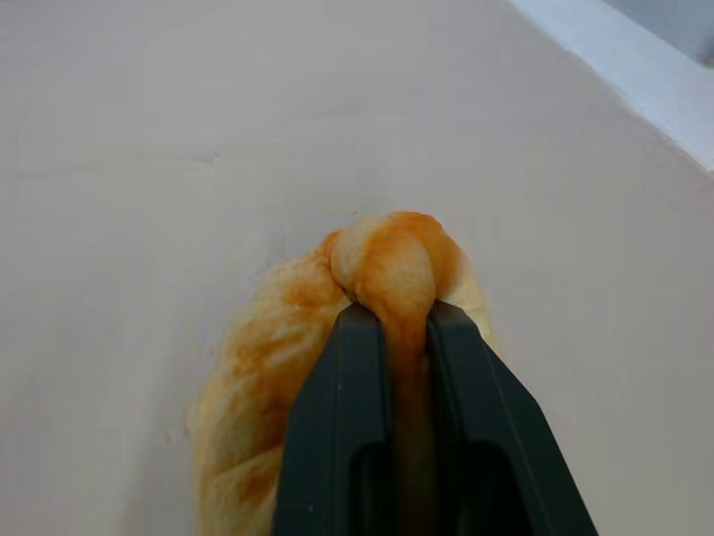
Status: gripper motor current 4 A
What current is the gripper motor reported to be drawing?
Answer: The gripper motor is reported to be drawing 4 A.
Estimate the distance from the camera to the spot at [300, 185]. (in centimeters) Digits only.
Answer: 19.1
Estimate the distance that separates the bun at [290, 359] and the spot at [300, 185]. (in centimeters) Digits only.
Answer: 11.7
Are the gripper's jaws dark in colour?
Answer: Yes, the jaws are dark, close to black.
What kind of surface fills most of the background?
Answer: A plain, pale grey surface.
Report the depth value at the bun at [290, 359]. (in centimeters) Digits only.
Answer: 8.8
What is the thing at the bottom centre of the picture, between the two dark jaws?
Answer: It looks like a golden-brown piece of bread or a bun.
